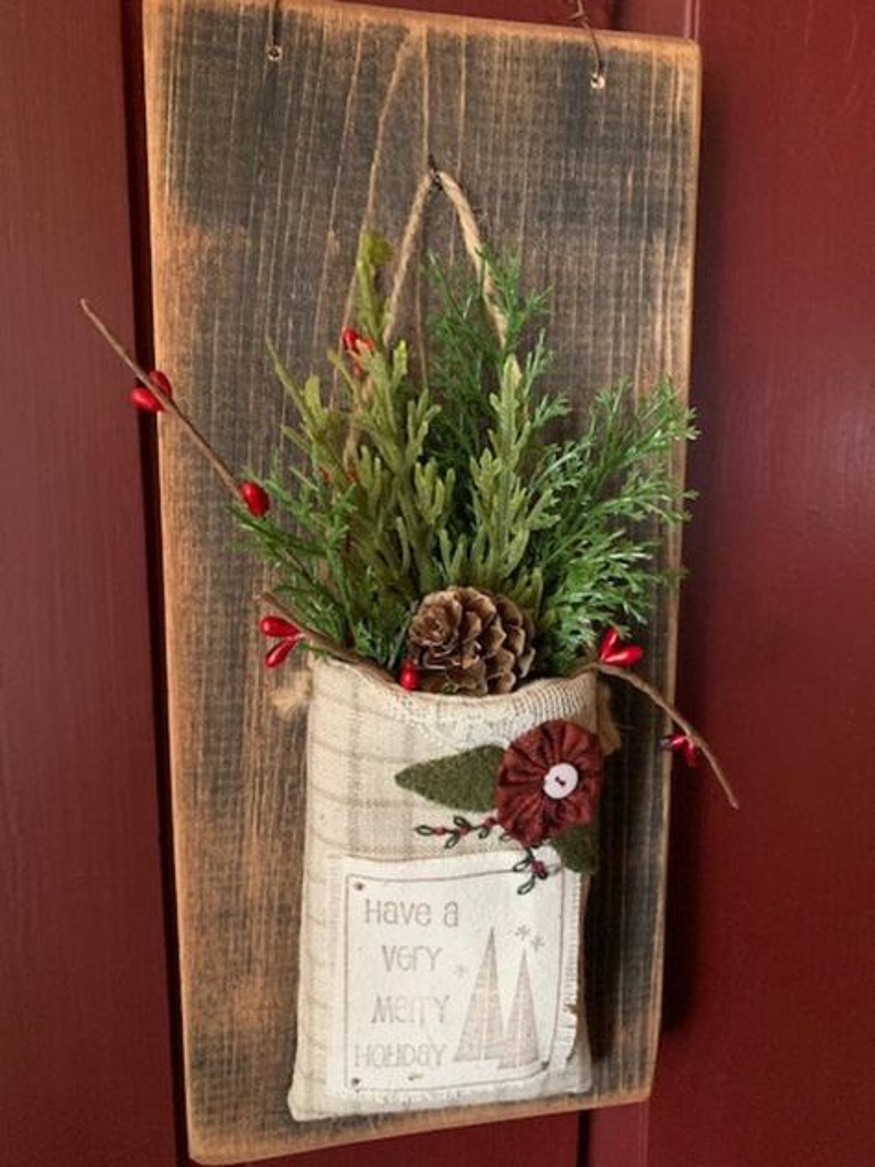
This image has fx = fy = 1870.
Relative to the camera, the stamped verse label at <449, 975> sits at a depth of 27.8 in.
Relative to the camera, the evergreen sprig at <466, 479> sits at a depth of 28.4 in.
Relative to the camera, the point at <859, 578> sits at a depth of 32.3 in.
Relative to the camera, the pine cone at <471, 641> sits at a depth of 26.5 in.
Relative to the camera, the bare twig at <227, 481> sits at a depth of 27.2 in.
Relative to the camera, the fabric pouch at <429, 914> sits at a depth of 27.6 in.
